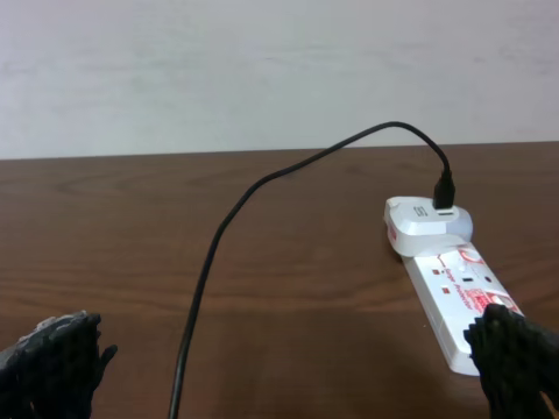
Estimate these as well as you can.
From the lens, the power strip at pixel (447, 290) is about 11.8 in away.
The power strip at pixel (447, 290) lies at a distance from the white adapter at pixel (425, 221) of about 2.4 in.
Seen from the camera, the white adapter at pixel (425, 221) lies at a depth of 12.8 in.
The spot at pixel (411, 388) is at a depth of 10.1 in.
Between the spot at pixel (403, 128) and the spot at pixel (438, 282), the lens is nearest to the spot at pixel (438, 282).
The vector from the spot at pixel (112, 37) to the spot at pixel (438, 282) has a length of 20.8 in.
